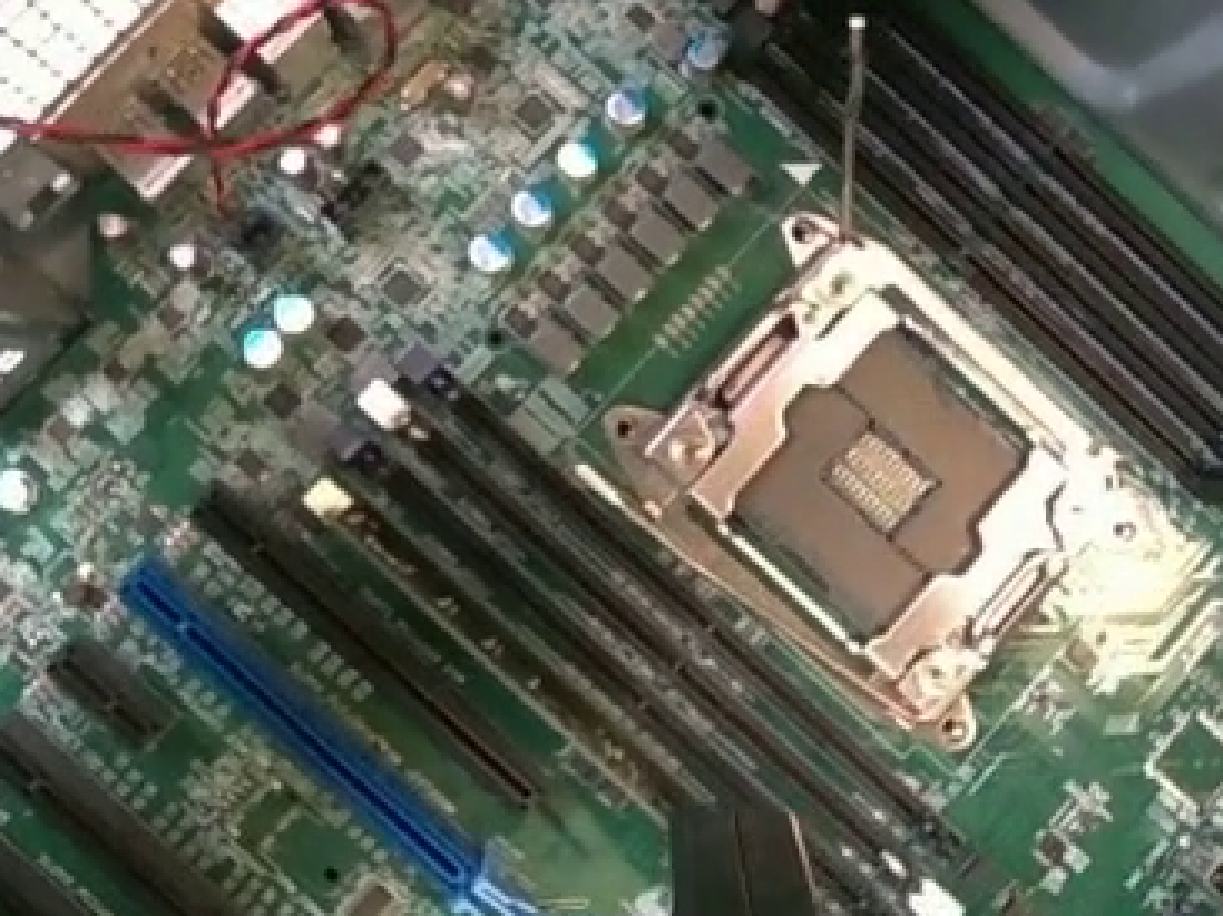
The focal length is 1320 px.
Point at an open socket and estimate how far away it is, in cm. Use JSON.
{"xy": [880, 486], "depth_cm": 27.7}
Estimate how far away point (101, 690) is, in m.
0.254
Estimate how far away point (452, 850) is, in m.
0.256
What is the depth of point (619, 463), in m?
0.273
